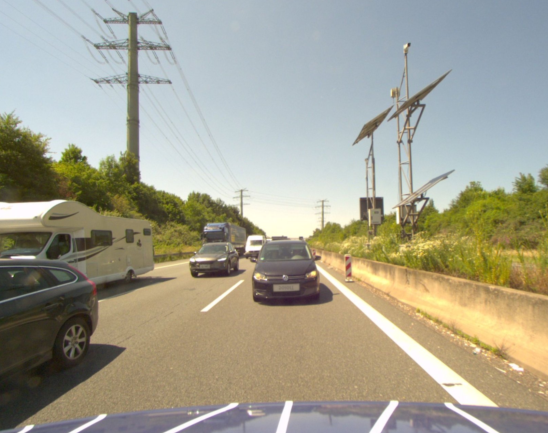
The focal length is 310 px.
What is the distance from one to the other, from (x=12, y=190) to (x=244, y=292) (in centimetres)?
2193

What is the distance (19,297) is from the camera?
365 centimetres

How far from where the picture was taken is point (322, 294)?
9.35 m

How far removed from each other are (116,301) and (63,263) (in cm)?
204

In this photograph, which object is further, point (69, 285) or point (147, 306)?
point (147, 306)

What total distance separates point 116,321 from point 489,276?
7444mm

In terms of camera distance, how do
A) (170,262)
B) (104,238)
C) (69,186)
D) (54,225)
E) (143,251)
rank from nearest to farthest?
1. (54,225)
2. (104,238)
3. (143,251)
4. (170,262)
5. (69,186)

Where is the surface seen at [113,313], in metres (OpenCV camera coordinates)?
(-4.00, 2.46, 7.82)

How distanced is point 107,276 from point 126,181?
140 feet

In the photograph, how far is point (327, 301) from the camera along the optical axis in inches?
331

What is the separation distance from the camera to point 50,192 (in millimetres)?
27264

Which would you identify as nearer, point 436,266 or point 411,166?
point 436,266

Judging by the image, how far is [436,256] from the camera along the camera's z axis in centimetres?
671

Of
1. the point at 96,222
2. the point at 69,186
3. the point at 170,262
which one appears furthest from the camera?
the point at 69,186

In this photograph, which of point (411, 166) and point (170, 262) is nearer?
point (411, 166)

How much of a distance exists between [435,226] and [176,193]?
53408mm

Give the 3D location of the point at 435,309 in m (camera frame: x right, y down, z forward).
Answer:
(3.01, 1.73, 5.50)

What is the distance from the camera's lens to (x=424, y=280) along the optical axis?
6210mm

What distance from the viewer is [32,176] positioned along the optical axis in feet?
82.8

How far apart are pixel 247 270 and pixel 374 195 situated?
28.9ft

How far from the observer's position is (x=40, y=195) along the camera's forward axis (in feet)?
87.2

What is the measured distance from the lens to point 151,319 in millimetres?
7047

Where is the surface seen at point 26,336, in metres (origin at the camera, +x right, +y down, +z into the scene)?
(-2.60, 1.28, 3.31)
